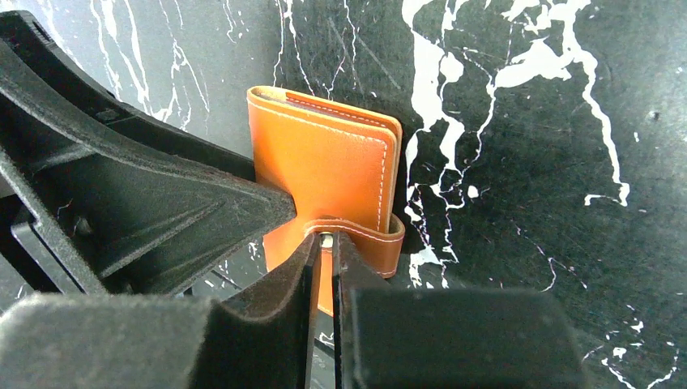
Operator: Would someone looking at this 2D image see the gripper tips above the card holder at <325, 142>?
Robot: No.
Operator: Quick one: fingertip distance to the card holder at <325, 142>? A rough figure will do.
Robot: The gap from the gripper tips to the card holder at <325, 142> is around 4 centimetres.
